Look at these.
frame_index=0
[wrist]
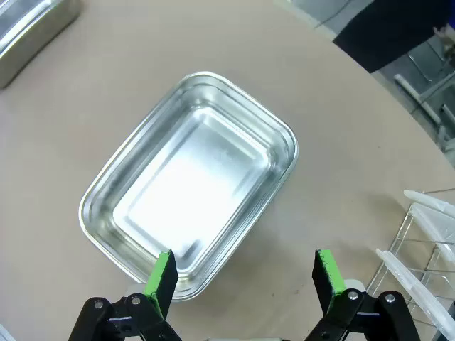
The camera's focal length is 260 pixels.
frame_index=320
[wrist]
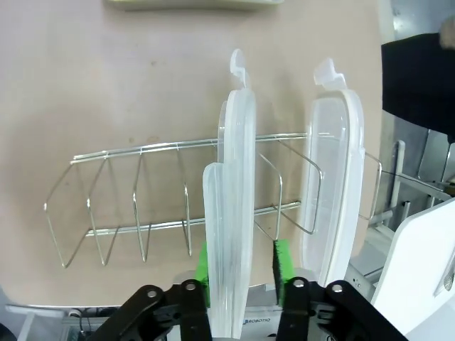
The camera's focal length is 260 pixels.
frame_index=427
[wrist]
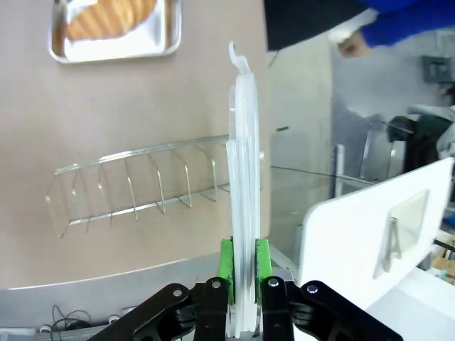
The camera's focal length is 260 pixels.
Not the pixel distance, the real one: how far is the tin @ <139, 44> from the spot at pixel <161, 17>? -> About 55 millimeters apart.
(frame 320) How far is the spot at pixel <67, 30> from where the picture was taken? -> I'd estimate 204 millimeters.
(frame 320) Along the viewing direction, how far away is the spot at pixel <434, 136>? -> The spot at pixel <434, 136> sits about 1286 millimeters away.
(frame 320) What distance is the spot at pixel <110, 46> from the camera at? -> Depth: 219 millimeters.
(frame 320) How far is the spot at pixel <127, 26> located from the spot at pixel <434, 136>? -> Straight line: 1844 millimeters.
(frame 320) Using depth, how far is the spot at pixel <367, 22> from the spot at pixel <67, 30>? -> I'd say 340 millimeters.
